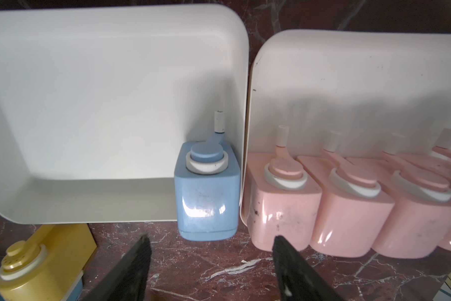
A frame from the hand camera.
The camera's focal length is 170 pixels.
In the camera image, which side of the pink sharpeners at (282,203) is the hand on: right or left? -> Left
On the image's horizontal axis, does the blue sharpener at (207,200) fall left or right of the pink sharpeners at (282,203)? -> Left
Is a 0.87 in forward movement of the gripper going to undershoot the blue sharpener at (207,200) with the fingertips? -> Yes
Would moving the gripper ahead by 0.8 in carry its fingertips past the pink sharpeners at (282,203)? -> No
